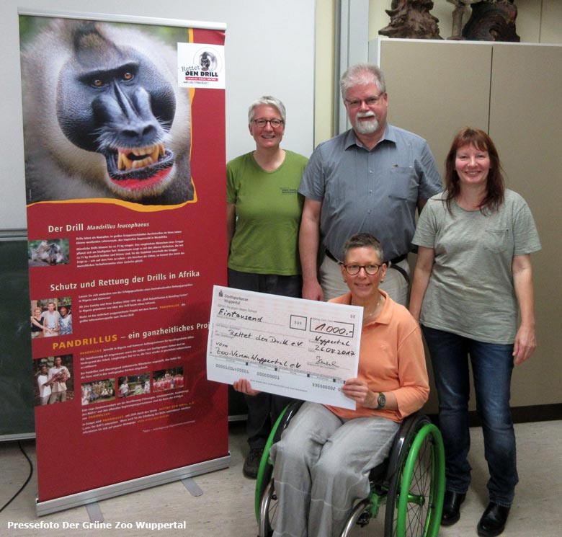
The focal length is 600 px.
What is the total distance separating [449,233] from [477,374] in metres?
0.54

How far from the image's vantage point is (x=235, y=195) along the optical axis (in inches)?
104

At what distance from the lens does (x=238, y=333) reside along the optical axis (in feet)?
6.63

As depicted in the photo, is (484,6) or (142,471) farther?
(484,6)

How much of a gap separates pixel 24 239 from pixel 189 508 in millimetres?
1437

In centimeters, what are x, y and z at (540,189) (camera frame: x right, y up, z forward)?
(129, 39, 296)

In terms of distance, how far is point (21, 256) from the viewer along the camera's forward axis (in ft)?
9.16

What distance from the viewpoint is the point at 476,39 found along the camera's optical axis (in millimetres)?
2998

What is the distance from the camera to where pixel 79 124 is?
219 centimetres

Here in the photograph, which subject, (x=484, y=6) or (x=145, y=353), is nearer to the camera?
(x=145, y=353)

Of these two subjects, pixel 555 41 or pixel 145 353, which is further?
pixel 555 41

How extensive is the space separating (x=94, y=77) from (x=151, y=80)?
21cm

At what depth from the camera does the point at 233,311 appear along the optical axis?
6.64ft

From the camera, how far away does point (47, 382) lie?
2.26 metres

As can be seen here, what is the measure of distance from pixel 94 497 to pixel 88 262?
0.98m

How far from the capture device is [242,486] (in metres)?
2.59

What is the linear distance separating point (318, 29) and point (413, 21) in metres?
0.49

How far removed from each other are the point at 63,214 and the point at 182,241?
0.47m

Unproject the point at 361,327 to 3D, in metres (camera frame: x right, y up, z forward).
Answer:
(0.25, -0.18, 1.83)

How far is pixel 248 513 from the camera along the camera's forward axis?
2402mm

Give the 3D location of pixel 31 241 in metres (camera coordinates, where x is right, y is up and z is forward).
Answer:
(-0.91, 0.10, 2.17)
